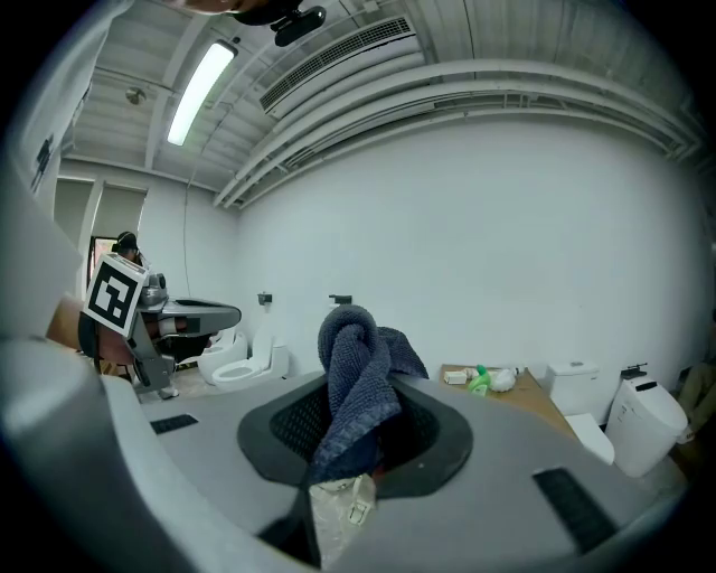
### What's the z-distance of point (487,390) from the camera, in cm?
Close to 51.0 cm.

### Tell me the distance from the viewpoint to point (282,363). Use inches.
The depth is 59.4 in.

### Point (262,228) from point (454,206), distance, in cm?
Estimated: 221.3 cm.

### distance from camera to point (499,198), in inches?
Point (499,198) sits about 33.0 in away.

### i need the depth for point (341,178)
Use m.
1.419 m.

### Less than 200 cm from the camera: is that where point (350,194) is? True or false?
True

